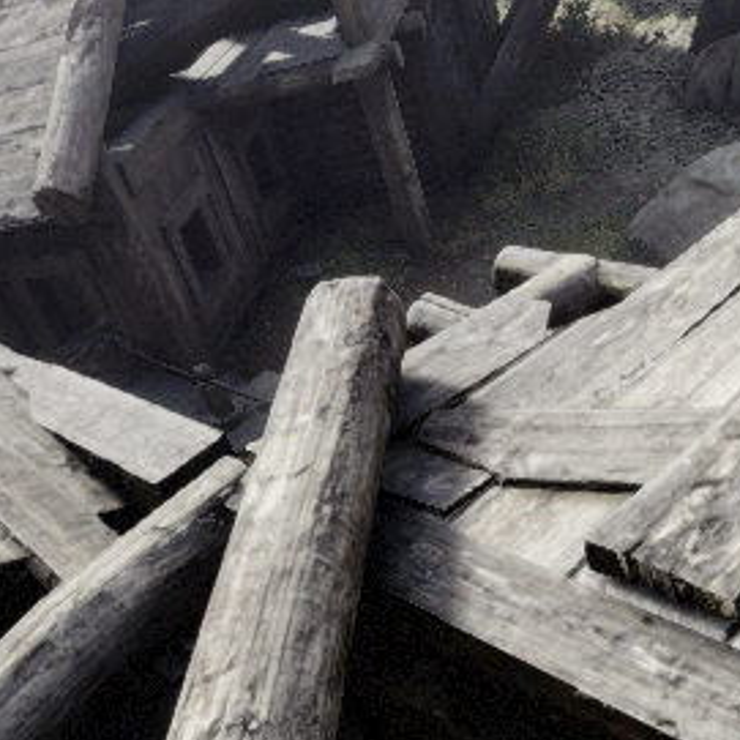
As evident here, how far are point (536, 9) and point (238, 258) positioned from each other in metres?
5.14

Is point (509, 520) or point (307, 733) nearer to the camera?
point (307, 733)

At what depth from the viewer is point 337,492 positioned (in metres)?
2.74

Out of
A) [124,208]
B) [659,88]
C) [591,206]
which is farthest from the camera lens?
[659,88]

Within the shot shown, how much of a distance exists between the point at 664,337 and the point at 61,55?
26.6 ft

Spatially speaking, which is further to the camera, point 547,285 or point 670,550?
point 547,285

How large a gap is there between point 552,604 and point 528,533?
311mm

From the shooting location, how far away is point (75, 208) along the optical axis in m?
9.27

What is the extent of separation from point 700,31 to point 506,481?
44.4 feet

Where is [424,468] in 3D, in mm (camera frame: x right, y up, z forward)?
(208, -385, 3244)

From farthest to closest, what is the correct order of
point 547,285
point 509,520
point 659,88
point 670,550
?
point 659,88, point 547,285, point 509,520, point 670,550

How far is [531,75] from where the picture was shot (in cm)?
1676

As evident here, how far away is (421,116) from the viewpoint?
13462 mm

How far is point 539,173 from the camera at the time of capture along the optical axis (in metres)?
13.0

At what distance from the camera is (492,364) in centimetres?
390

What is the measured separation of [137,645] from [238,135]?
1053 cm

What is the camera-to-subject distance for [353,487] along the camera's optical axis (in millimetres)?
2814

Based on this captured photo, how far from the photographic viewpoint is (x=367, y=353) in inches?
131

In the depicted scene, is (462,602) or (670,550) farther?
(462,602)

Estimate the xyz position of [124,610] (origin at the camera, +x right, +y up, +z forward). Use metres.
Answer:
(-0.88, -0.87, 3.05)

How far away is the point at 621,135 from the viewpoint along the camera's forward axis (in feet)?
44.1

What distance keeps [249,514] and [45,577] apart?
122cm

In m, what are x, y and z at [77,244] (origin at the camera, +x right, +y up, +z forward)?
(-3.33, 1.35, 10.39)
